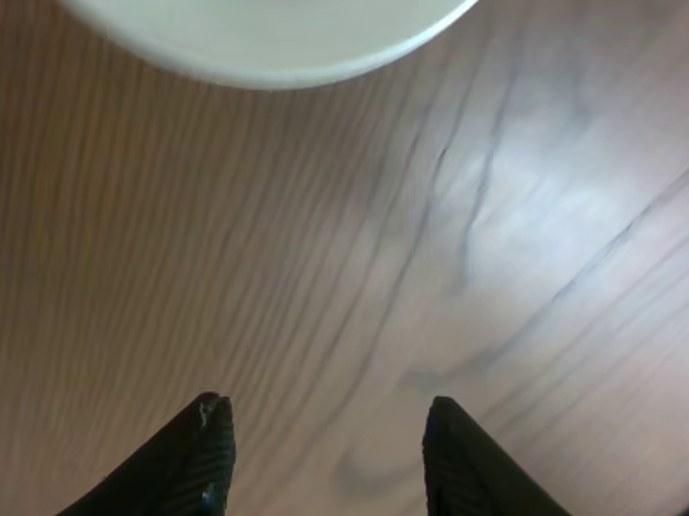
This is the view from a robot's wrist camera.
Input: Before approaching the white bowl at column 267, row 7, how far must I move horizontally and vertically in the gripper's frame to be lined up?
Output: left by 0.016 m / up by 0.064 m
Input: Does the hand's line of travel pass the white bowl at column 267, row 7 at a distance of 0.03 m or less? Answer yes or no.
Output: no
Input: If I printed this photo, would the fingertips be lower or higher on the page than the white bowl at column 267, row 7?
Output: lower
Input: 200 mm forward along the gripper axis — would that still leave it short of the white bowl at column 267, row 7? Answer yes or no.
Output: no
